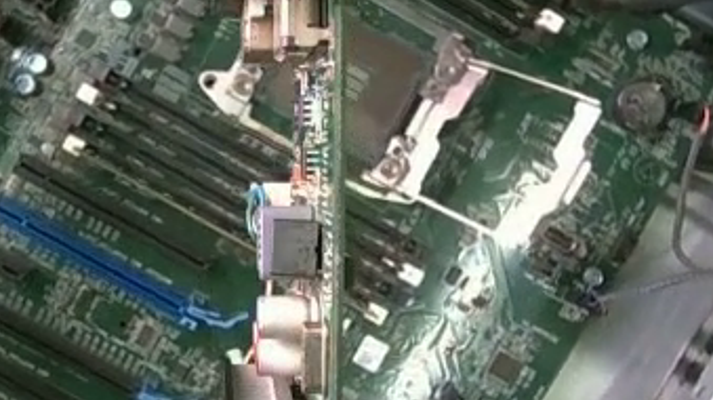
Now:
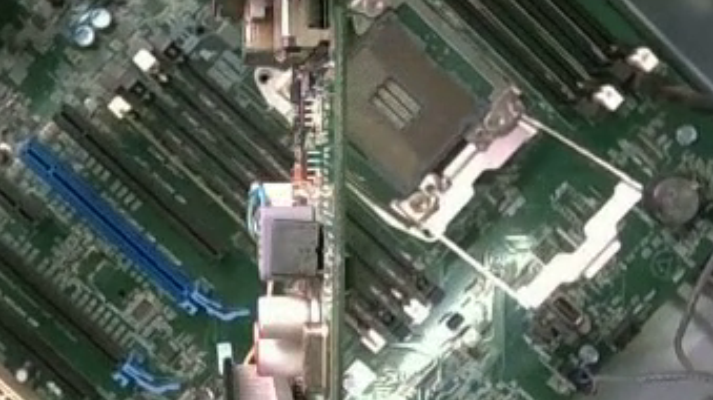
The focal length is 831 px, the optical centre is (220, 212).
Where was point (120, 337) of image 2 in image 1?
[131, 367]
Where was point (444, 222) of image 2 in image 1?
[418, 181]
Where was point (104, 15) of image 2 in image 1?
[39, 59]
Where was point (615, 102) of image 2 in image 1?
[556, 24]
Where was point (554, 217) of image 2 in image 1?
[526, 151]
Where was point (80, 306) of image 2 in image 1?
[85, 346]
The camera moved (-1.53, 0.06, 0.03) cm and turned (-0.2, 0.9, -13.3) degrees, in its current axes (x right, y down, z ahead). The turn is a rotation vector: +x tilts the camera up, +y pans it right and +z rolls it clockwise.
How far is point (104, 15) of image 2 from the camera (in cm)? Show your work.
Match in image 1: (39, 59)
Lens distortion: small
Without the rotation = (39, 59) rotated by (0.2, -0.9, 13.3) degrees = (66, 16)
Shift in x = 66 − 104 = -38 px
Pixels from centre = 66 − 220 = -154 px
Depth = (focal length × move right − pixels from centre × move ahead) / shift = (831 × (-1.53) − (-154) × 0.03) / (-38) = (-1271.43 − (-4.62)) / (-38) = -1266.81 / (-38) = 33.3 cm
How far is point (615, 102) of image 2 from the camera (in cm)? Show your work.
Match in image 1: (556, 24)
Lens distortion: small
Without the rotation = (556, 24) rotated by (0.2, -0.9, 13.3) degrees = (575, 103)
Shift in x = 575 − 615 = -40 px
Pixels from centre = 575 − 220 = 355 px
Depth = (focal length × move right − pixels from centre × move ahead) / shift = (831 × (-1.53) − 355 × 0.03) / (-40) = (-1271.43 − 10.65) / (-40) = -1282.08 / (-40) = 32.1 cm
